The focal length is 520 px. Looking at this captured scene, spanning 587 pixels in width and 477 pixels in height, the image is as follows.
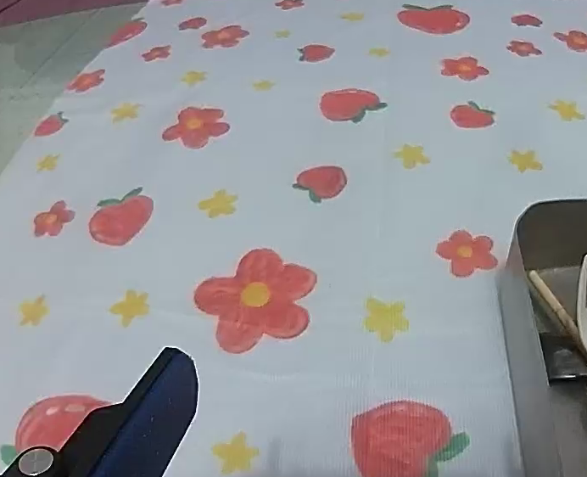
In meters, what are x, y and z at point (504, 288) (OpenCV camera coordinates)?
(0.107, 0.027, 0.250)

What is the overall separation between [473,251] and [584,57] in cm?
29.8

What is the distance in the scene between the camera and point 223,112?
42.6cm

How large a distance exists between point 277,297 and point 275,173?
107 mm

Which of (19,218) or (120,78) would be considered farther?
(120,78)

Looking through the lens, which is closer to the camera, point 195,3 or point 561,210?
point 561,210

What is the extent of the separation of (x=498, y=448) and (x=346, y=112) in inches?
11.09

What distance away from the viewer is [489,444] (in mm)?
214

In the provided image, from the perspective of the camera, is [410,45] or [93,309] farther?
[410,45]

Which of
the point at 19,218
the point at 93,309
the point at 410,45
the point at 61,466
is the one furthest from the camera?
the point at 410,45

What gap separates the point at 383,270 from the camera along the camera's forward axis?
0.293 metres

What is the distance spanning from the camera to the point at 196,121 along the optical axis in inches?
16.60

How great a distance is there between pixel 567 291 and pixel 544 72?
10.26 inches

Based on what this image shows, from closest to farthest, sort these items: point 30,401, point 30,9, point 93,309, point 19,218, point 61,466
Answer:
point 61,466 → point 30,401 → point 93,309 → point 19,218 → point 30,9

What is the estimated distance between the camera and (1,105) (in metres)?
0.509

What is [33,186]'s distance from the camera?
39.5cm

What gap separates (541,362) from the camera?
0.181 metres

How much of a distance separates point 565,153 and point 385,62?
0.625ft

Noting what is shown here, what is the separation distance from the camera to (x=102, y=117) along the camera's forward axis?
450mm

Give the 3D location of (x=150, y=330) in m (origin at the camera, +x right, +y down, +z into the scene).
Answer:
(-0.082, 0.052, 0.285)

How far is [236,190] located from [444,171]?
14.3cm

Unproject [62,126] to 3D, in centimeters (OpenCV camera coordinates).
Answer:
(-22.2, -9.9, 45.1)

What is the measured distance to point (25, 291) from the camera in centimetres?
31.8
